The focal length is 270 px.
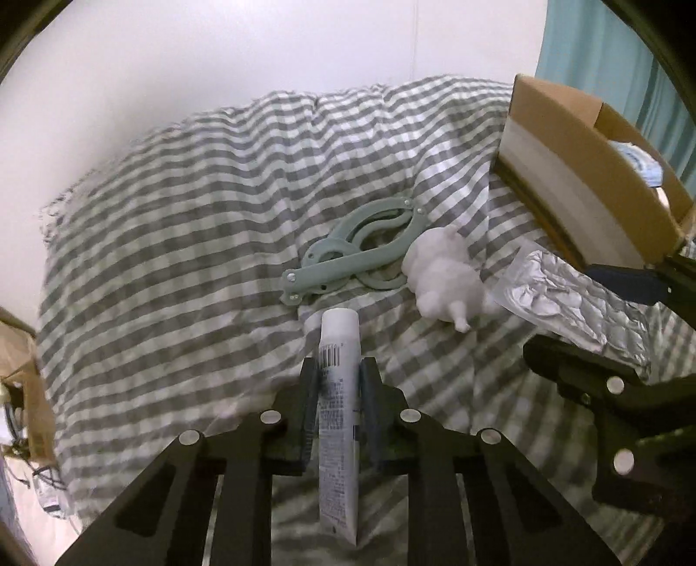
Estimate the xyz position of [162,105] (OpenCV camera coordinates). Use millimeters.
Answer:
(-190, -204, 182)

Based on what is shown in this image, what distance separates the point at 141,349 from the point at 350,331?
136mm

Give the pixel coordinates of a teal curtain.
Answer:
[609,65]

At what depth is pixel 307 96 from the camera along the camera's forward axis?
0.210m

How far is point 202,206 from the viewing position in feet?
0.524

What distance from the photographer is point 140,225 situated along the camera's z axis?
142mm

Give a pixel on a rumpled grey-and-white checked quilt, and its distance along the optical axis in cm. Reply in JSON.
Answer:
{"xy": [196, 227], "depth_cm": 15.7}

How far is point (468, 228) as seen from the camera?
0.184 m

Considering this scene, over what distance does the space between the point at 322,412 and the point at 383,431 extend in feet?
0.136

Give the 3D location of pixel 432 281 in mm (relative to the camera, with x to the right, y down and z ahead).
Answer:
(54, -9, 152)

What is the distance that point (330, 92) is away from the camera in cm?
25.6

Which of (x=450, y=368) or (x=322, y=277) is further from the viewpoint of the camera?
(x=322, y=277)

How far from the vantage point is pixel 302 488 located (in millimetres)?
111

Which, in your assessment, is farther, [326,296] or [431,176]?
[431,176]

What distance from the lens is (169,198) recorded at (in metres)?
0.152

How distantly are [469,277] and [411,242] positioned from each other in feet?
0.167

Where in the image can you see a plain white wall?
[261, 52]

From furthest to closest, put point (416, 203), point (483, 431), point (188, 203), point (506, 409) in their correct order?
point (416, 203) → point (188, 203) → point (506, 409) → point (483, 431)

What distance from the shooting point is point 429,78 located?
9.20 inches

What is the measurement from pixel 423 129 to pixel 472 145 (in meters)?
0.051
